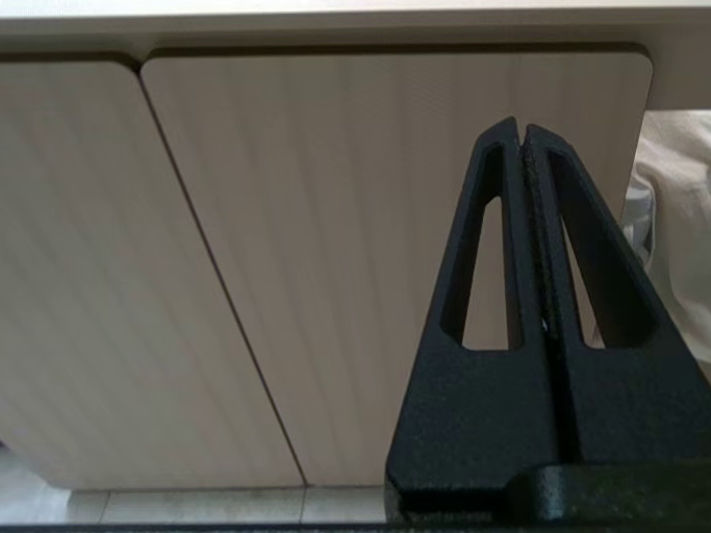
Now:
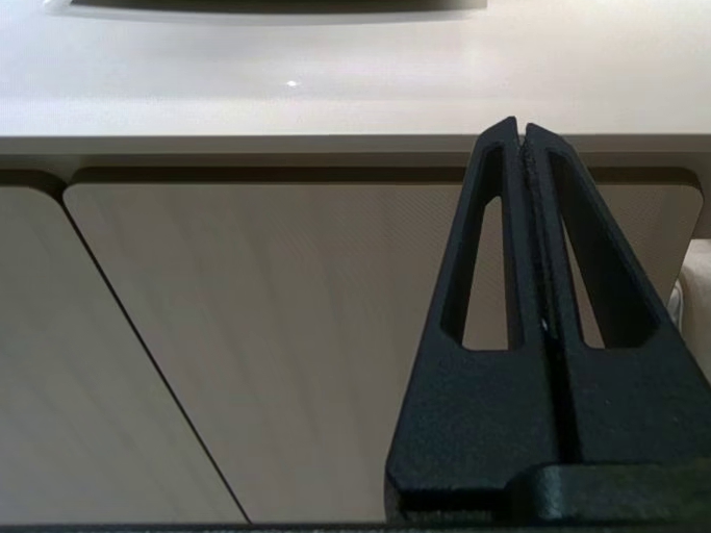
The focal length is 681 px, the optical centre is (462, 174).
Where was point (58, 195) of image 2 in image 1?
[137, 69]
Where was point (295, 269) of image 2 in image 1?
[324, 137]
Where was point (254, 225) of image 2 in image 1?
[292, 95]
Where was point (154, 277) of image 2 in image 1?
[209, 147]
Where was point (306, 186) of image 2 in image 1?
[335, 57]
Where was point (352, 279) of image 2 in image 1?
[370, 147]
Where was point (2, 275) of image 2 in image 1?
[85, 148]
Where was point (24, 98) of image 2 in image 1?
out of view
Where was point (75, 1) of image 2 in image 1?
out of view
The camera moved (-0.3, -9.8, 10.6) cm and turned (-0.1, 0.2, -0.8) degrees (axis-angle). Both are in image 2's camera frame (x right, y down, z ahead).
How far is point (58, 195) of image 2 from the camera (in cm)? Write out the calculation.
Match in image 1: (137, 69)
Lens distortion: small
Without the rotation = (137, 69) rotated by (0.1, -0.2, 0.8) degrees = (135, 63)
Parallax in y = 63 − 195 = -132 px
Pixels from centre = 63 − 174 = -111 px
Depth = (focal length × move down − pixels from centre × move ahead) / parallax = (681 × (-9.8) − (-111) × 10.6) / (-132) = (-6673.8 − (-1176.6)) / (-132) = -5497.2 / (-132) = 41.6 cm
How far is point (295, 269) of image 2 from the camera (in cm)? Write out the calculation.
Match in image 1: (324, 137)
Lens distortion: small
Without the rotation = (324, 137) rotated by (0.1, -0.2, 0.8) degrees = (322, 134)
Parallax in y = 134 − 269 = -135 px
Pixels from centre = 134 − 174 = -40 px
Depth = (focal length × move down − pixels from centre × move ahead) / parallax = (681 × (-9.8) − (-40) × 10.6) / (-135) = (-6673.8 − (-424)) / (-135) = -6249.8 / (-135) = 46.3 cm
